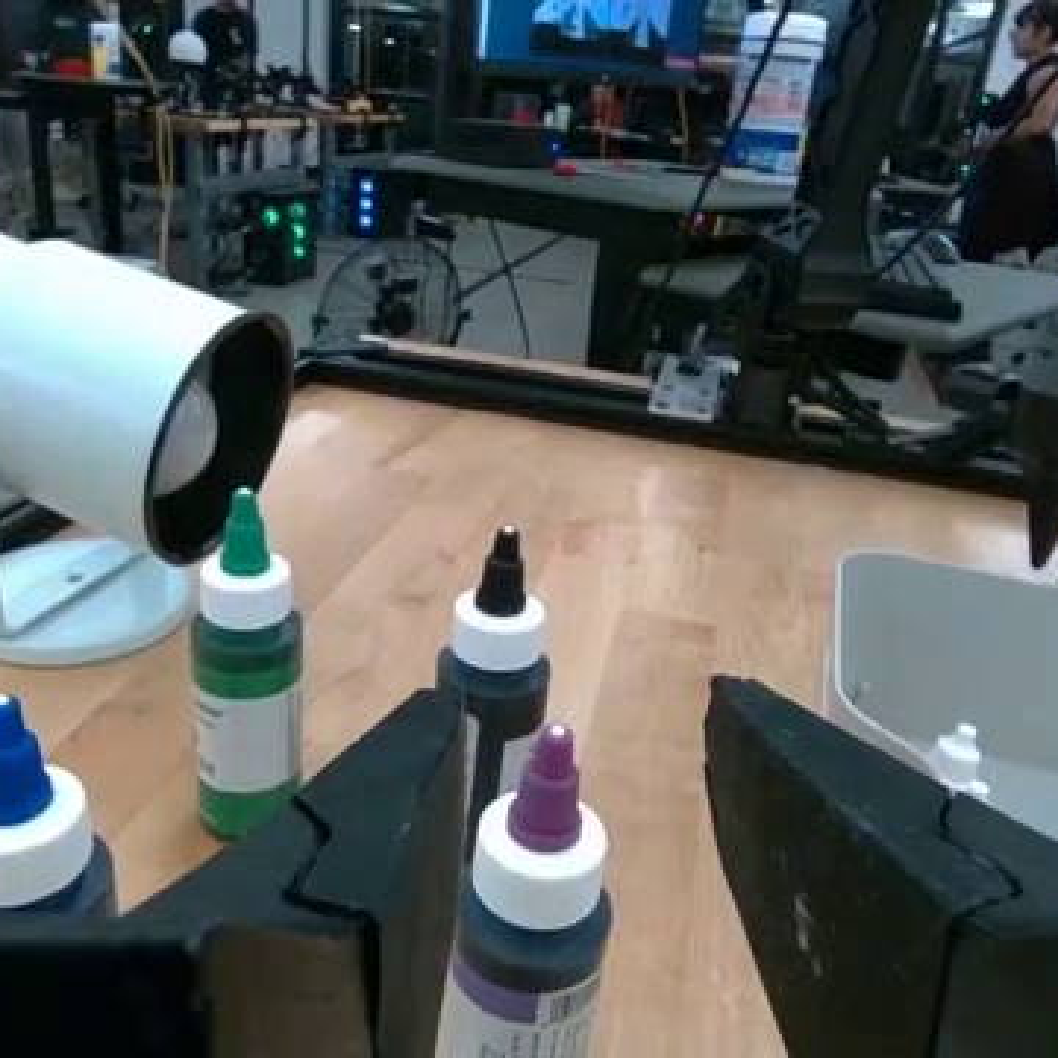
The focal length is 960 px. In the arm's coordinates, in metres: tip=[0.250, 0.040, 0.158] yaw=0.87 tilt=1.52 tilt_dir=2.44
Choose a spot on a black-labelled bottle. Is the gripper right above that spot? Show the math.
Black-labelled bottle: pixel (27, 853)
Where the gripper would land: below the picture
Gap right in the picture ≈ -0.094 m
Gap up in the picture ≈ 0.051 m
Picture right, in the arm's axes = (cos(yaw), sin(yaw)) = (cos(0.87), sin(0.87)) = (0.645, 0.764)
Picture up, in the arm's axes = (-sin(yaw), cos(yaw)) = (-0.764, 0.645)
Move = gap right × picture right + gap up × picture up = -0.094 × (0.645, 0.764) + 0.051 × (-0.764, 0.645) = (-0.100, -0.039) m
Goal = tip + move = (0.250, 0.040) + (-0.100, -0.039) = (0.150, 0.001) m
Distance to move = √((-0.100)² + (-0.039)²) = 0.107 m
Lined up (within 0.02 m)? 0.107 ≥ 0.02, so no
